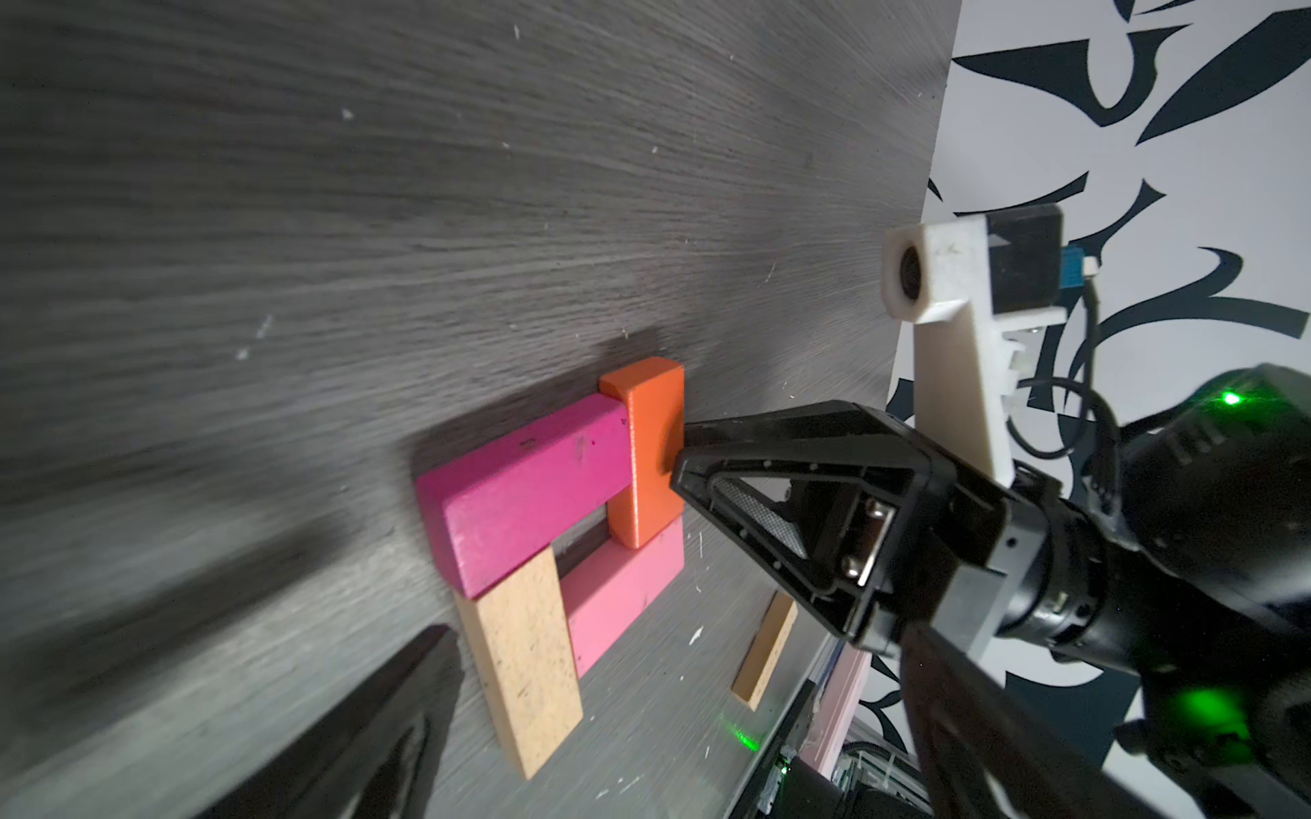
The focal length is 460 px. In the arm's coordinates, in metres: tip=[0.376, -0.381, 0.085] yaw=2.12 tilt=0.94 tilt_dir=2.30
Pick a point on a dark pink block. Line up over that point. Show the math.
Dark pink block: at (524, 489)
Where the gripper would land: (519, 555)
Offset right in the picture ≈ 0.003 m
Offset up in the picture ≈ 0.018 m
Picture right, in the arm's axes = (cos(yaw), sin(yaw)) = (cos(2.12), sin(2.12)) = (-0.522, 0.853)
Picture up, in the arm's axes = (-sin(yaw), cos(yaw)) = (-0.853, -0.522)
Move = offset right × picture right + offset up × picture up = 0.003 × (-0.522, 0.853) + 0.018 × (-0.853, -0.522) = (-0.017, -0.007) m
New position = tip + move = (0.376, -0.381) + (-0.017, -0.007) = (0.359, -0.388) m
Length of the move = √((-0.017)² + (-0.007)²) = 0.018 m
Lined up before the move (within 0.02 m)? 0.018 < 0.02, so yes
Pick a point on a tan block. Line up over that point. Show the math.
Tan block: at (524, 666)
Where the gripper would land: (519, 555)
Offset right in the picture ≈ 0.000 m
Offset up in the picture ≈ -0.037 m
Picture right, in the arm's axes = (cos(yaw), sin(yaw)) = (cos(2.12), sin(2.12)) = (-0.522, 0.853)
Picture up, in the arm's axes = (-sin(yaw), cos(yaw)) = (-0.853, -0.522)
Move = offset right × picture right + offset up × picture up = 0.000 × (-0.522, 0.853) + (-0.037) × (-0.853, -0.522) = (0.032, 0.019) m
New position = tip + move = (0.376, -0.381) + (0.032, 0.019) = (0.408, -0.362) m
Length of the move = √(0.032² + 0.019²) = 0.037 m
Lined up before the move (within 0.02 m)? 0.037 ≥ 0.02, so no
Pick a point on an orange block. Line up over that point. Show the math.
Orange block: at (649, 454)
Where the gripper would land: (519, 555)
Offset right in the picture ≈ 0.053 m
Offset up in the picture ≈ 0.008 m
Picture right, in the arm's axes = (cos(yaw), sin(yaw)) = (cos(2.12), sin(2.12)) = (-0.522, 0.853)
Picture up, in the arm's axes = (-sin(yaw), cos(yaw)) = (-0.853, -0.522)
Move = offset right × picture right + offset up × picture up = 0.053 × (-0.522, 0.853) + 0.008 × (-0.853, -0.522) = (-0.034, 0.041) m
New position = tip + move = (0.376, -0.381) + (-0.034, 0.041) = (0.342, -0.340) m
Length of the move = √((-0.034)² + 0.041²) = 0.053 m
Lined up before the move (within 0.02 m)? 0.053 ≥ 0.02, so no
